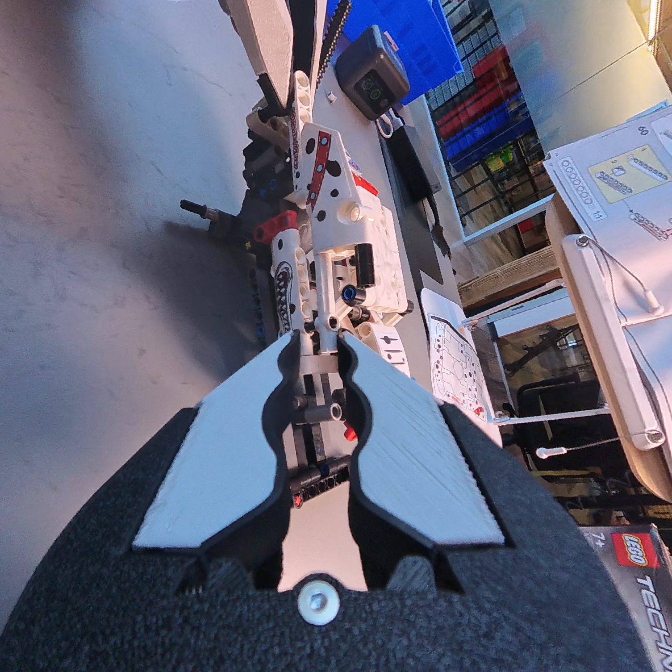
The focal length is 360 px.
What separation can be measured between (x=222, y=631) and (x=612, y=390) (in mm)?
422

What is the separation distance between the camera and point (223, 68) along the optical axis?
0.281 m

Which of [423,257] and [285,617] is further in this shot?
[423,257]

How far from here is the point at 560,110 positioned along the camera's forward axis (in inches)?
155.09

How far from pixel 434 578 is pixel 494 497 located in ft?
0.067

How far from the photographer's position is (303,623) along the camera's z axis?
1.80 inches

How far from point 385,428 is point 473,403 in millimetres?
400

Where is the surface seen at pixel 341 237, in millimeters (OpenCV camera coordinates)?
(2, -37, 148)

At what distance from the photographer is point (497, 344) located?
3920mm

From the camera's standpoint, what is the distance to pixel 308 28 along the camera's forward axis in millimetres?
163

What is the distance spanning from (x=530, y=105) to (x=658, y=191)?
4.722m

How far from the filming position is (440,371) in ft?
1.348

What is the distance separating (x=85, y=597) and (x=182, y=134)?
0.781ft

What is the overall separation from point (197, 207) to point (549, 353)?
4.526 metres

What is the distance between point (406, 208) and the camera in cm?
52.5

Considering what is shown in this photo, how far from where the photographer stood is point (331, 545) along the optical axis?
198 millimetres

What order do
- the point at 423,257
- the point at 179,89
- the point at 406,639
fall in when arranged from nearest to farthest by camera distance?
1. the point at 406,639
2. the point at 179,89
3. the point at 423,257

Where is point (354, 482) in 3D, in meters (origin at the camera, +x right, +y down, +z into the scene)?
(0.004, 0.031, 0.072)

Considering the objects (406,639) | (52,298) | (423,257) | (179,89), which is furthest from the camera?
(423,257)

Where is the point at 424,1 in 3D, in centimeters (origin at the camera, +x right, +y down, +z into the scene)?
(11.4, -42.8, 52.3)

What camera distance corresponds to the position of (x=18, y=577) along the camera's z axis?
9.8cm

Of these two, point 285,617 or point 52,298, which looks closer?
point 285,617
